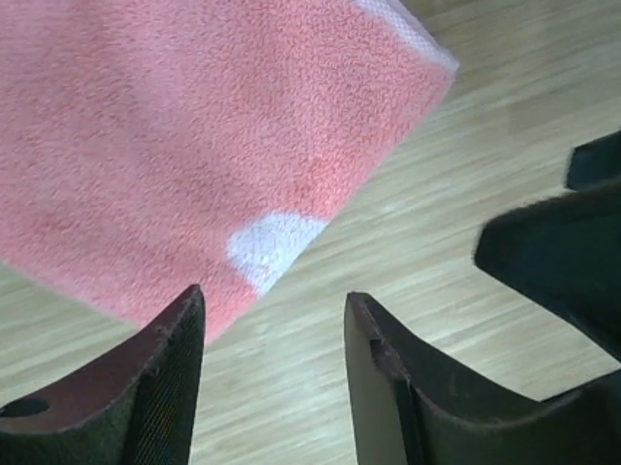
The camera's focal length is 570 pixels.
- gripper tip distance to the pink towel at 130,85 (meters): 0.070
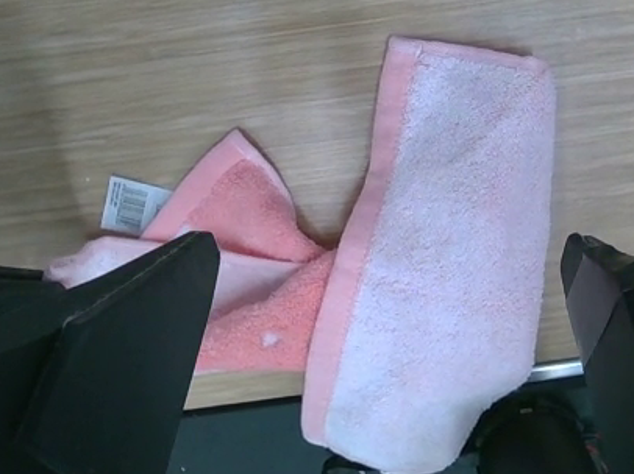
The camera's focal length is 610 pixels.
- gripper tip distance to the small white tag at 133,203 (meters): 0.214
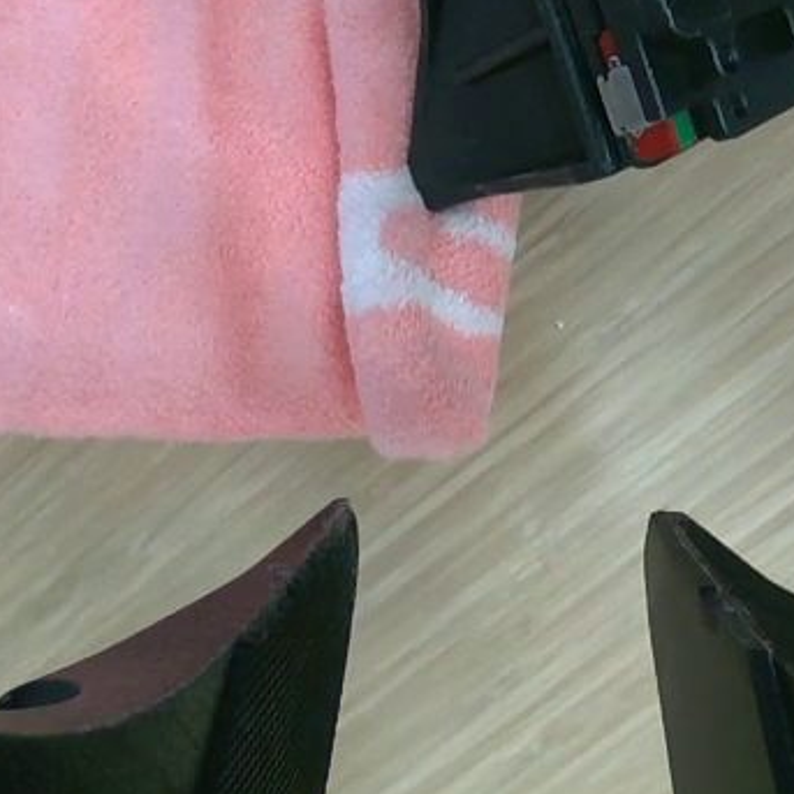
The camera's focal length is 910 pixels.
- gripper tip distance to the pink towel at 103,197 (meters): 0.134
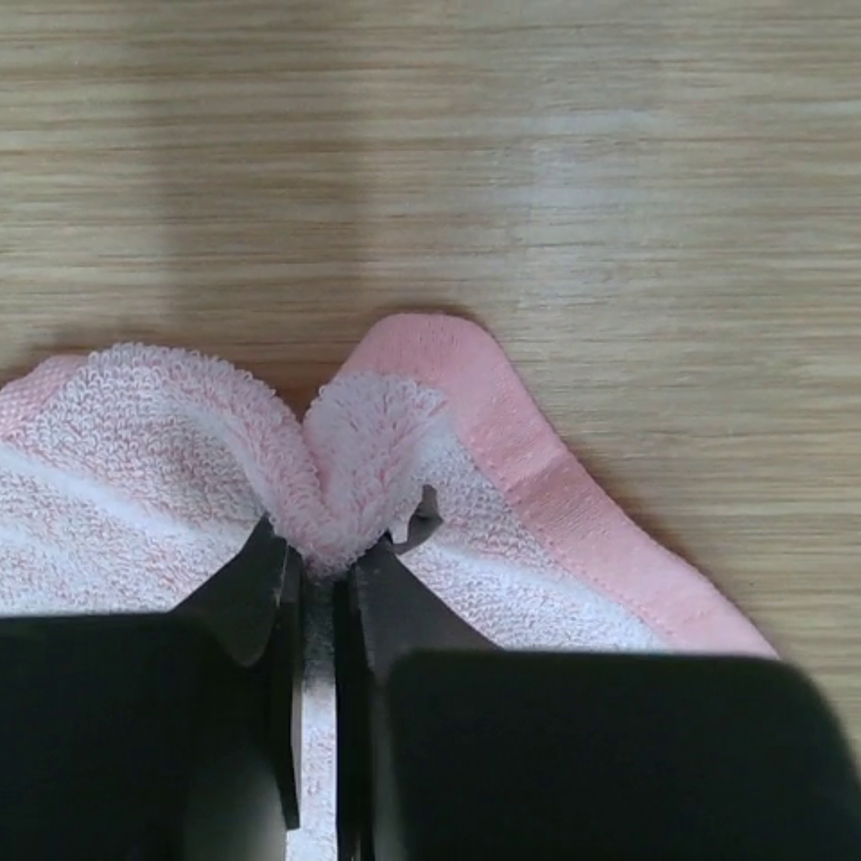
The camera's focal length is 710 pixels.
- gripper tip distance to the pink towel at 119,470 (meters): 0.042
